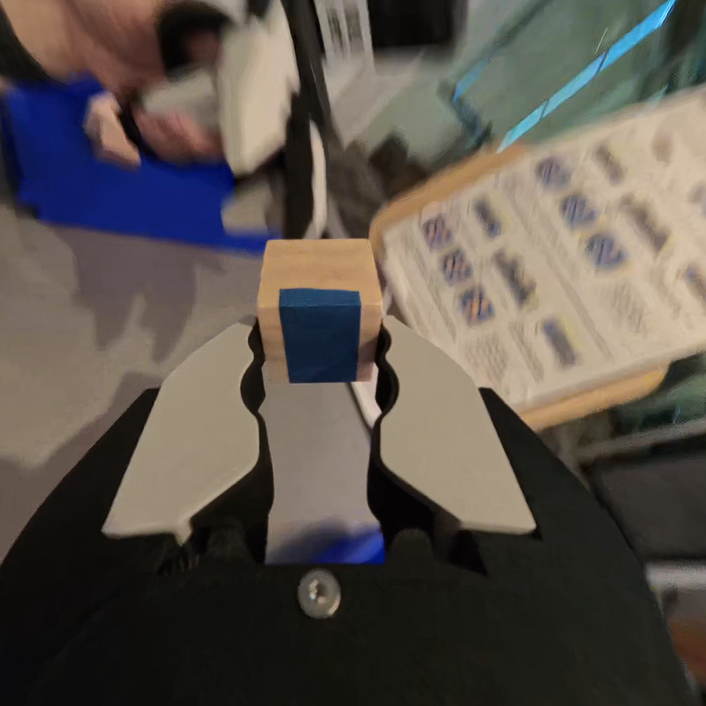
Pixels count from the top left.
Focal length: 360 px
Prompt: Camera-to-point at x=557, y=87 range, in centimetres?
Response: About 440.7cm

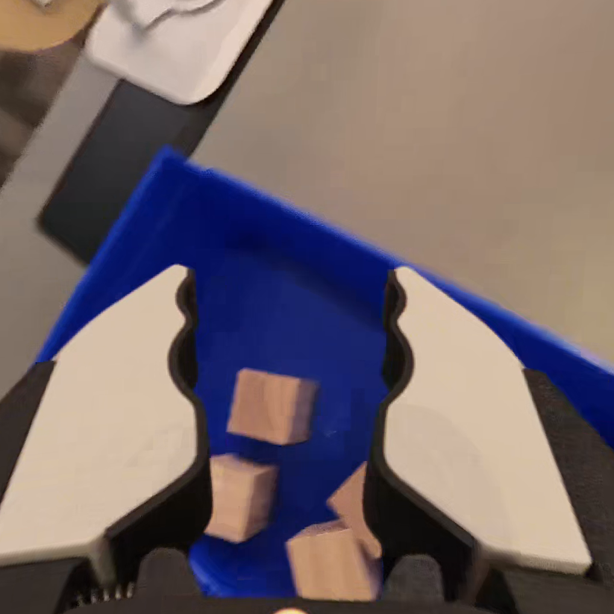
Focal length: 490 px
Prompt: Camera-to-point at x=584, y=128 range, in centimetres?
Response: About 30.0cm

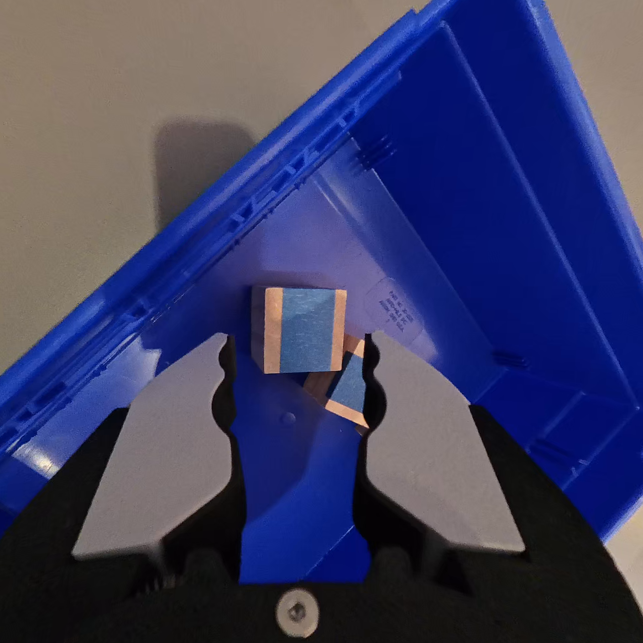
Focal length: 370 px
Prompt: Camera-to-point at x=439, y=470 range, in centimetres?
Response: About 7.5cm

